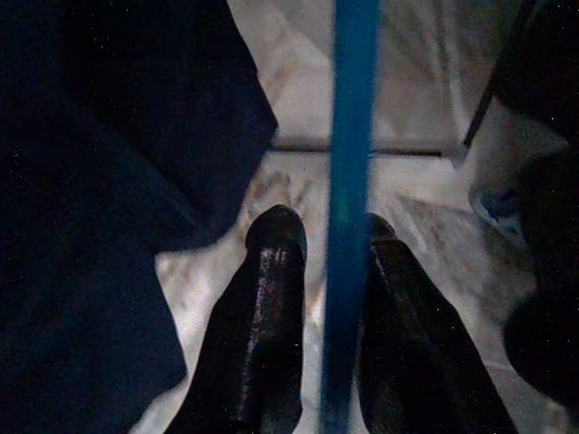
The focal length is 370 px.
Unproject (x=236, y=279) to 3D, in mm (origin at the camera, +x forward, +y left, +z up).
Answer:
(70, 10, -13)

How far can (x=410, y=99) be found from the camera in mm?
852

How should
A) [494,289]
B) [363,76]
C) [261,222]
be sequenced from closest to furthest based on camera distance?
[363,76] < [261,222] < [494,289]

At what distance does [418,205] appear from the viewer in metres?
0.787

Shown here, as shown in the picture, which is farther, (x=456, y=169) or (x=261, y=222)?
(x=456, y=169)

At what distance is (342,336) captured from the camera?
0.070 metres

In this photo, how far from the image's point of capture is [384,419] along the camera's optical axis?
0.212ft

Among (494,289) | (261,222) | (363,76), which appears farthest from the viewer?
(494,289)

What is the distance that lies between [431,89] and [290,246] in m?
0.895

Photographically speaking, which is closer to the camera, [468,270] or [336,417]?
[336,417]

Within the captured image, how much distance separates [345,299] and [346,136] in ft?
0.098

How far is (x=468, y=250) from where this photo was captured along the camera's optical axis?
75.6cm

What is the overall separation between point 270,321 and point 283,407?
14mm

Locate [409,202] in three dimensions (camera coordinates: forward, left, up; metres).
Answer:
(0.789, -0.258, 0.020)

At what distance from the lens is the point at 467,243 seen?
2.494 ft

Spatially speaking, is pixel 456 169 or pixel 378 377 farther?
pixel 456 169

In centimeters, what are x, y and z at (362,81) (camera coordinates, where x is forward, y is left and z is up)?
(6.1, -1.2, 2.2)

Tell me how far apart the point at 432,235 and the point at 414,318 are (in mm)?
759

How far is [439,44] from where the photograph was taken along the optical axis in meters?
0.877

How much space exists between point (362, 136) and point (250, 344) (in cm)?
3.9

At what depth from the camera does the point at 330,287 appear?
6.8 centimetres

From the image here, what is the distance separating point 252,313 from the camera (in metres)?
0.062

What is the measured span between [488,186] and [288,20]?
636 millimetres
